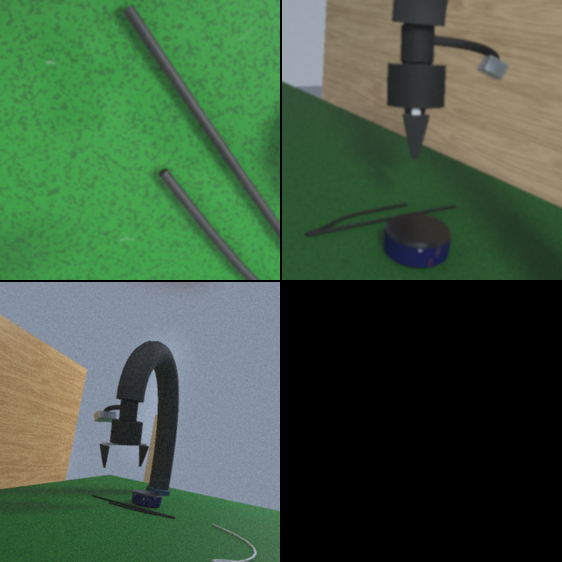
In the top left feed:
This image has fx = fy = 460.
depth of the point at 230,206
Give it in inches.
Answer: 9.5 inches.
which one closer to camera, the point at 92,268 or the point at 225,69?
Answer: The point at 225,69.
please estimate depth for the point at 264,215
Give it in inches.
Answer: 9.4 inches.
